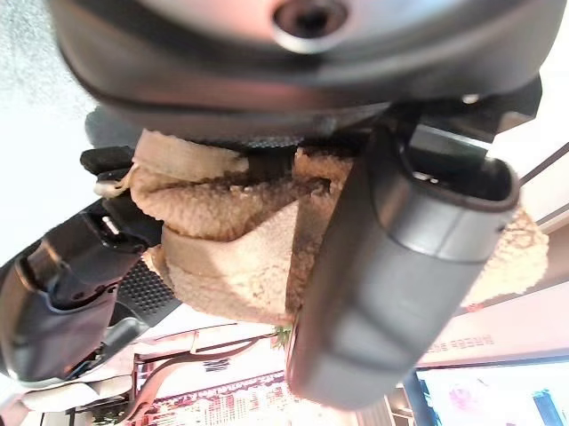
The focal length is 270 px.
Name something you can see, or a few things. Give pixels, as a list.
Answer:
- cloth [231, 258]

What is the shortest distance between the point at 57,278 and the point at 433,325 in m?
0.21

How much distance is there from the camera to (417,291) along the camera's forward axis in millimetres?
57

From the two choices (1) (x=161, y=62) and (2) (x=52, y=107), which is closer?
(1) (x=161, y=62)

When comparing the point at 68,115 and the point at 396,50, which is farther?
the point at 68,115

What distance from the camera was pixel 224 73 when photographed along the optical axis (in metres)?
0.05

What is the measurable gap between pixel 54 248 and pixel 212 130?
7.18 inches

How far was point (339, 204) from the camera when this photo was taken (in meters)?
0.07

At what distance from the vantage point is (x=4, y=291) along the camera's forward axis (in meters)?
0.17

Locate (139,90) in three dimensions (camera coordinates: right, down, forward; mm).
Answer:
(-30, -26, 52)

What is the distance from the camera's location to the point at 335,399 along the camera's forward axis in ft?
0.27

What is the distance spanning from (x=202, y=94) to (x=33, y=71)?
0.72 metres

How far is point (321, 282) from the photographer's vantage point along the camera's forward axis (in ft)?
0.24

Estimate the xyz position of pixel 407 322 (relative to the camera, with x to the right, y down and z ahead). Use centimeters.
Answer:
(2.5, 2.2, 6.2)

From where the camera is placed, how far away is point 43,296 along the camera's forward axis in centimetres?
16.7

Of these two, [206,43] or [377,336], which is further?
[377,336]

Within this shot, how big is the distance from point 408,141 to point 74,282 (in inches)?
8.56

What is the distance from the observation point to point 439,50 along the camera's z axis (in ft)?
0.14
